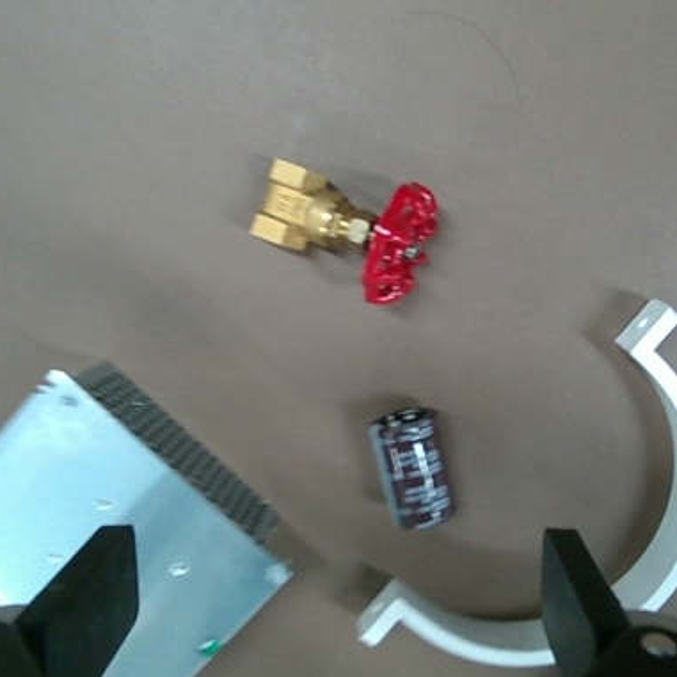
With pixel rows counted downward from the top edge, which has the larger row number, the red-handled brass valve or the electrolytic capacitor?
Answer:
The electrolytic capacitor
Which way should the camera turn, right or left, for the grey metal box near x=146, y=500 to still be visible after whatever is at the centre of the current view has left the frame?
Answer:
Left
